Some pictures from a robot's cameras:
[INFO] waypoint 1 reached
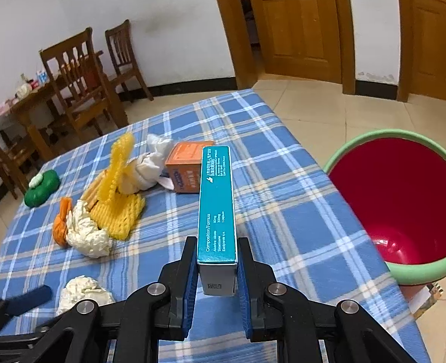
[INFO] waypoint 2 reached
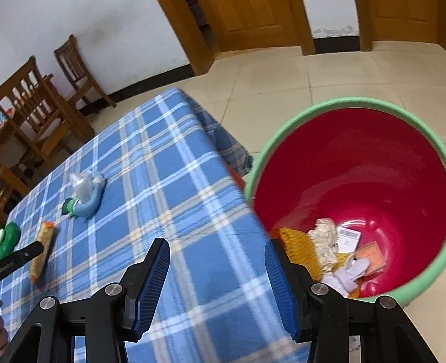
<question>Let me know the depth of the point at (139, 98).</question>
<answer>Around 203 centimetres.</answer>
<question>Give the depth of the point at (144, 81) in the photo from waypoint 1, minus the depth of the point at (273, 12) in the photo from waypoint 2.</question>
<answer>81 centimetres.</answer>
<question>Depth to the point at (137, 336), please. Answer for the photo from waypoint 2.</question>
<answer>Around 6 centimetres.</answer>
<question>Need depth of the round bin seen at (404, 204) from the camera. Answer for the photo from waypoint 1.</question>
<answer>Around 35 centimetres.</answer>
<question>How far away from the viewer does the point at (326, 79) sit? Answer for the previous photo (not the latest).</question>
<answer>Around 176 centimetres.</answer>
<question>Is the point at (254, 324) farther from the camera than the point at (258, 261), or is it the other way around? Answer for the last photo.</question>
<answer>The point at (258, 261).</answer>
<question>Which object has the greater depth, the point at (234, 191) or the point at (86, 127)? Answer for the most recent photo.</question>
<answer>The point at (86, 127).</answer>
